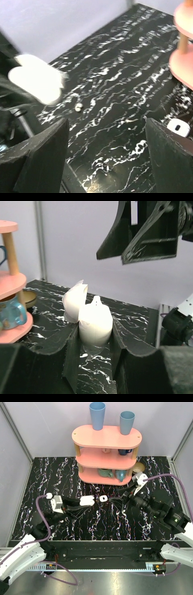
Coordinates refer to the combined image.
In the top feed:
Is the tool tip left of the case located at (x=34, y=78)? Nope
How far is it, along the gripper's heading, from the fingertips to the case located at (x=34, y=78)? ~7.5cm
